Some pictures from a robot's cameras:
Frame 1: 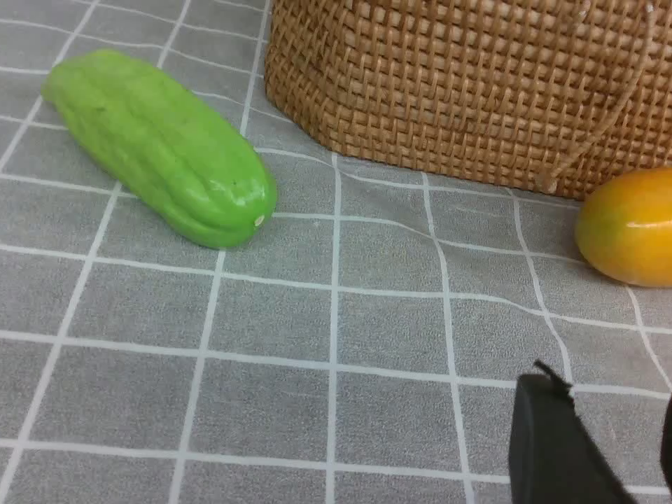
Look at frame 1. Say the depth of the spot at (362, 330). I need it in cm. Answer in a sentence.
Relative to the camera, the spot at (362, 330) sits at a depth of 25.8 centimetres.

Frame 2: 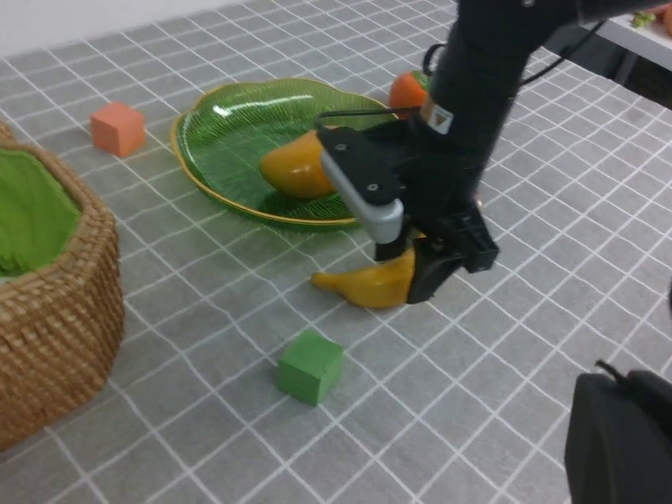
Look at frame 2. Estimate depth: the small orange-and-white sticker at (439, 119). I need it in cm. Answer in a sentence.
The distance from the camera to the small orange-and-white sticker at (439, 119) is 42.2 centimetres.

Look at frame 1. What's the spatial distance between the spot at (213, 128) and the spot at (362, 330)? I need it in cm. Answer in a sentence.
The spot at (362, 330) lies at a distance from the spot at (213, 128) of about 10.3 centimetres.

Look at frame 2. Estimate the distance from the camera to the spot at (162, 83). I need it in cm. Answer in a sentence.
Looking through the camera, the spot at (162, 83) is about 79.6 centimetres away.

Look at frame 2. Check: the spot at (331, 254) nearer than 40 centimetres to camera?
no

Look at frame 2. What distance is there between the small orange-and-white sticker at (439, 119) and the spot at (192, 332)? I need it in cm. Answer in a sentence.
The 3D distance between the small orange-and-white sticker at (439, 119) and the spot at (192, 332) comes to 25.8 centimetres.

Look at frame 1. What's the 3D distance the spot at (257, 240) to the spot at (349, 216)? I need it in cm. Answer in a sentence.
The Euclidean distance from the spot at (257, 240) to the spot at (349, 216) measures 5.0 centimetres.

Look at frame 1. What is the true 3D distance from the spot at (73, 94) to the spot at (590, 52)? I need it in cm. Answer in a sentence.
The vector from the spot at (73, 94) to the spot at (590, 52) has a length of 22.6 centimetres.

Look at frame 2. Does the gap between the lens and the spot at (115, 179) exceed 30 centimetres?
yes

